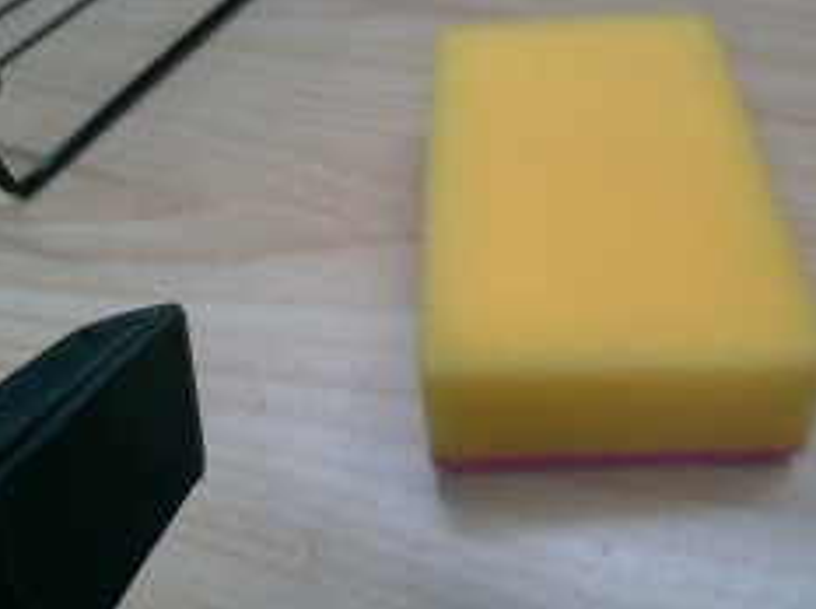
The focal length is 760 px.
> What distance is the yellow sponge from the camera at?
12.4 centimetres
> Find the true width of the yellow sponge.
6.8 centimetres
